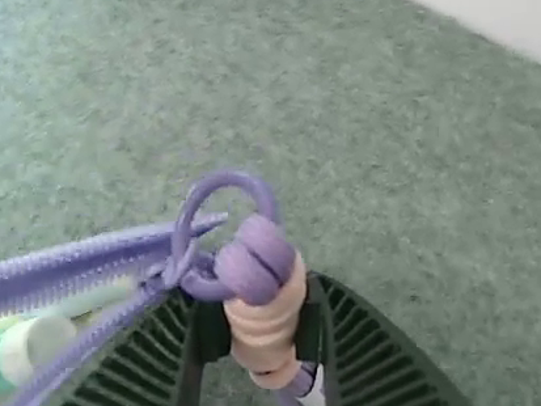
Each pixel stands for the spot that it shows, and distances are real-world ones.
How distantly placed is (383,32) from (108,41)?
18.8 cm

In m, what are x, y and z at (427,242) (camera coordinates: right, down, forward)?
(0.089, 0.023, 0.333)

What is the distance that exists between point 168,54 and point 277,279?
31.4 cm

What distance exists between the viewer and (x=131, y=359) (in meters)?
0.095

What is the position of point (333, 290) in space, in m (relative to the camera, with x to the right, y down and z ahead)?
(0.013, 0.018, 0.120)

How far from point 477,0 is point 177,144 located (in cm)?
22.3

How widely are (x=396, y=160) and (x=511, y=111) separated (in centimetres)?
8.7

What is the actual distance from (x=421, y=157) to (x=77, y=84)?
0.223m

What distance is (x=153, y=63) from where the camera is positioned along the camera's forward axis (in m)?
0.393

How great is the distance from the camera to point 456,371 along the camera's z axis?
0.300 m

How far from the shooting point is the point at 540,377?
298 mm

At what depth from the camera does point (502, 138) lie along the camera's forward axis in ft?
1.196

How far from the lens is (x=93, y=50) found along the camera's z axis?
15.69 inches

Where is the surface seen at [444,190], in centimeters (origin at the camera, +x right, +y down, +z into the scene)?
(10.4, -0.7, 34.8)

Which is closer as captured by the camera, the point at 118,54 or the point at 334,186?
the point at 334,186

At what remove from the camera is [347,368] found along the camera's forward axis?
0.323ft

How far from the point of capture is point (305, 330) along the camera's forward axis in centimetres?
12.1

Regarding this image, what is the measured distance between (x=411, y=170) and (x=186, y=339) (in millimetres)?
273

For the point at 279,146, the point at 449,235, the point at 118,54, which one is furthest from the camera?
the point at 118,54

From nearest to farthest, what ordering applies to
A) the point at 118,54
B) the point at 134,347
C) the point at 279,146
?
the point at 134,347, the point at 279,146, the point at 118,54

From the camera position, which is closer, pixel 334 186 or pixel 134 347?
pixel 134 347

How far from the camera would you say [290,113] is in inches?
14.75
